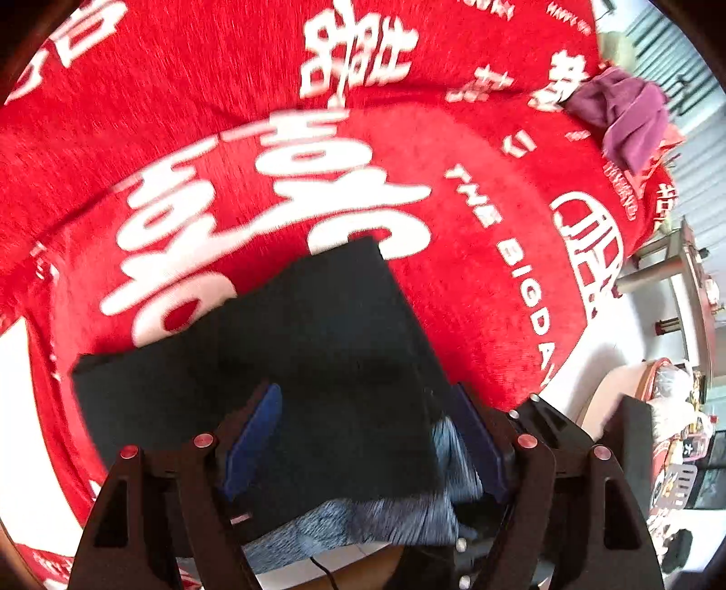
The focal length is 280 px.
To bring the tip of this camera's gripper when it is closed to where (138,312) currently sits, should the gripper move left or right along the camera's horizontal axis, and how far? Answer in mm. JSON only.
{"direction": "left", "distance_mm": 222}

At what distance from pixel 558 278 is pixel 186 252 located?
466 mm

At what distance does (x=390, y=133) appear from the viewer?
34.3 centimetres

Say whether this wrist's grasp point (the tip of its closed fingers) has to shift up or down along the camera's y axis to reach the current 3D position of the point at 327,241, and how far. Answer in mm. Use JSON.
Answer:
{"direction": "up", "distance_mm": 100}

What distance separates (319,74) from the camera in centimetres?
27.9

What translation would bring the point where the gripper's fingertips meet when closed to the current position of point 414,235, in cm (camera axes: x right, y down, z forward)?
(5.1, -11.1, 14.9)

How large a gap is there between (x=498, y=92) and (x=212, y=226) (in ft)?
2.148

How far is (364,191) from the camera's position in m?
0.290

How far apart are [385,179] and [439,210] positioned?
0.241 feet

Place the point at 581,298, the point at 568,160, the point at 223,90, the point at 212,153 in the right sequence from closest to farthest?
the point at 223,90, the point at 212,153, the point at 581,298, the point at 568,160

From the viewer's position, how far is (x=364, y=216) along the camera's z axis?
27.7 centimetres

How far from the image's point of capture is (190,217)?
0.829ft

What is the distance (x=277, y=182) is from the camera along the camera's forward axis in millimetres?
280

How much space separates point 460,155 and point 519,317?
0.251 metres

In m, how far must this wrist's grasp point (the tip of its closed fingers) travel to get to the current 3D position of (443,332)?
0.147

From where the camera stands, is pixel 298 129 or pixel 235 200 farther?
pixel 298 129

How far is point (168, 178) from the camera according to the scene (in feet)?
0.877

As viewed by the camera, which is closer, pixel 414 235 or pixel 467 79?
pixel 414 235

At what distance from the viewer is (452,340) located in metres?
0.257

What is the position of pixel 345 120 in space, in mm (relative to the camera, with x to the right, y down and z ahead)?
(-27, -276, 342)

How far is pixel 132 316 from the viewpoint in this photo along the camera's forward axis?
0.205 metres

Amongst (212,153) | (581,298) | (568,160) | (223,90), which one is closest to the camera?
(223,90)

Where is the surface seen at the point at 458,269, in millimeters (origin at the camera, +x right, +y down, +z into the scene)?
(99, -41, 281)

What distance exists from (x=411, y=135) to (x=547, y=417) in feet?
1.288

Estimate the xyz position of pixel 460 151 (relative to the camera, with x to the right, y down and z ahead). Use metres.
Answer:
(0.147, -0.242, 0.362)

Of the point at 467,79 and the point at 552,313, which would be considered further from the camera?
the point at 467,79

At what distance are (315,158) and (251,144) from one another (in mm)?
96
